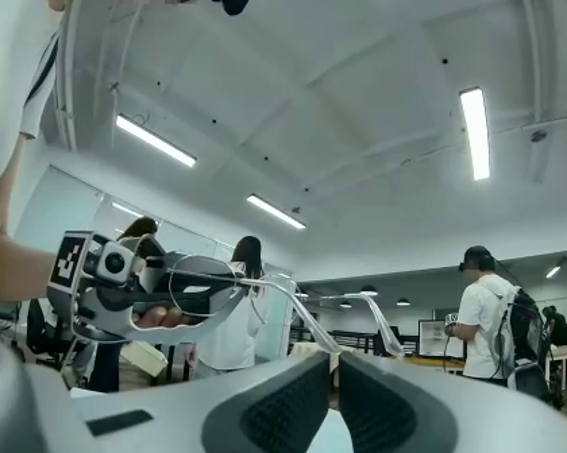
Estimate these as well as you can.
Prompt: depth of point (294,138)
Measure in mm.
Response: Approximately 3356mm.

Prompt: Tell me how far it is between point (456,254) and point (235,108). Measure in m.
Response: That's roughly 4.291m.

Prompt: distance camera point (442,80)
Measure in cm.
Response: It's roughly 173.8cm from the lens.

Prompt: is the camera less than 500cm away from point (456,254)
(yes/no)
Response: yes

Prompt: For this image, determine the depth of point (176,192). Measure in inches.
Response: Its depth is about 174.1in.

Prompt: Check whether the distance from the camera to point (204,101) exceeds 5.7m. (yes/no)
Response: no

